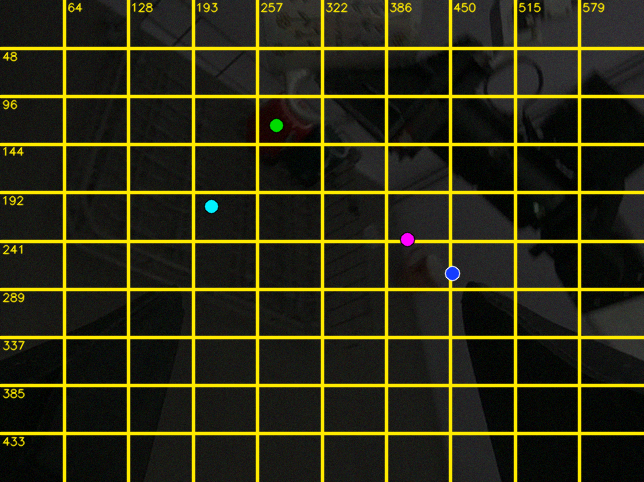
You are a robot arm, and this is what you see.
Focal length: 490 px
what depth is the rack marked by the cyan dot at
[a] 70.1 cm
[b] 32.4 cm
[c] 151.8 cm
[a]
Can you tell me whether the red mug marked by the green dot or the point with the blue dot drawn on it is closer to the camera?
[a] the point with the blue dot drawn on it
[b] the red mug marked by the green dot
[b]
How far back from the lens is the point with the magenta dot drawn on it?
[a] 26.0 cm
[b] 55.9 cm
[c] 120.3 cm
[c]
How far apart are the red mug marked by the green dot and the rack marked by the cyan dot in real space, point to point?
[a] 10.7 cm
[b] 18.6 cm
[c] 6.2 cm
[b]
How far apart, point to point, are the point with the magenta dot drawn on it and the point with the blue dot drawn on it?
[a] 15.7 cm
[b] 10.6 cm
[a]
